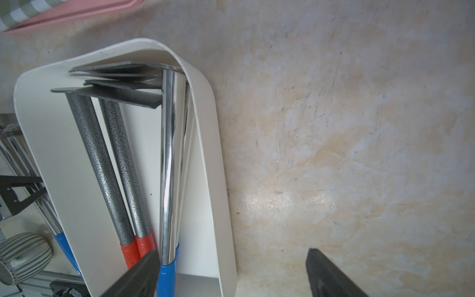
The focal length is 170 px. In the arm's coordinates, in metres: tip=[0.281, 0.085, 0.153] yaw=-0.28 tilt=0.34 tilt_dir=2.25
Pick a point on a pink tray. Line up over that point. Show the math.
Pink tray: at (75, 9)
Where the gripper would land: (264, 167)
Offset right in the image ≈ -0.277 m
Offset up in the image ≈ 0.198 m
Image right, in the arm's axes = (cos(yaw), sin(yaw)) = (cos(-0.28), sin(-0.28)) = (0.961, -0.276)
Image up, in the arm's axes = (-sin(yaw), cos(yaw)) = (0.276, 0.961)
Move = offset right * image right + offset up * image up = -0.277 * (0.961, -0.276) + 0.198 * (0.276, 0.961) = (-0.212, 0.267) m
Target = tip + move = (0.281, 0.085) + (-0.212, 0.267) = (0.069, 0.352) m
Distance to move = sqrt((-0.212)^2 + 0.267^2) = 0.341 m
Already lined up (within 0.02 m)? 0.341 >= 0.02, so no
